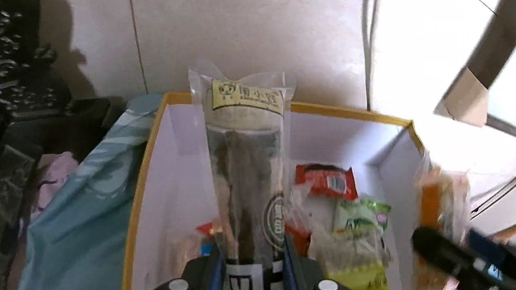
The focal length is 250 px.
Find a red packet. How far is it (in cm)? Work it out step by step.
Position in the image: (327, 179)
Endpoints: (294, 176), (355, 184)
Size in pixels = √((355 − 294)² + (184 − 176)²) = 62 px
Physical size ≈ 8.6 cm
Depth = focal length × physical size ÷ size in pixels = 250 × 8.6 ÷ 62 = 34.7 cm
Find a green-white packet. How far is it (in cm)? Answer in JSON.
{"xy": [358, 222], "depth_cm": 30.5}
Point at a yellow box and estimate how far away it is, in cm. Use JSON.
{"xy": [134, 210], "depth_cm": 18.4}
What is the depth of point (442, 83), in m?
0.29
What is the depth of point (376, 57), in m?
0.27
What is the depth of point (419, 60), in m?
0.27
